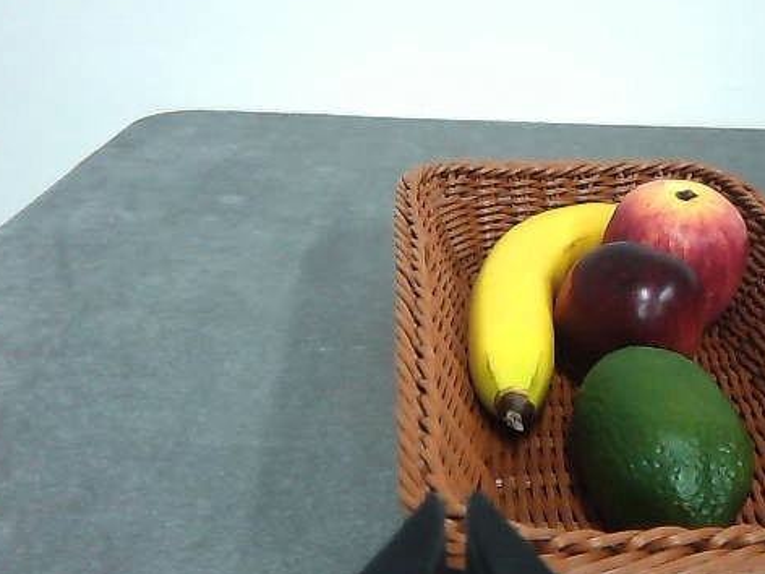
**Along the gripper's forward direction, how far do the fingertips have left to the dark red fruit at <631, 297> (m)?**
Close to 0.178 m.

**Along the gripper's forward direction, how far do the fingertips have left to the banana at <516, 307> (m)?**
Close to 0.192 m.

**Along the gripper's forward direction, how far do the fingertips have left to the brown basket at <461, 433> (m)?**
Close to 0.129 m.

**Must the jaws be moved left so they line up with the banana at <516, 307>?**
Nope.

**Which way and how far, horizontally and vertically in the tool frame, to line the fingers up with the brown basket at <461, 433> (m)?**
The gripper should go 0.001 m to the right and 0.053 m down.

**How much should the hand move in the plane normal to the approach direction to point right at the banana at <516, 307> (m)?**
The alignment correction needed for the banana at <516, 307> in the end effector's frame is 0.025 m to the right and 0.026 m down.

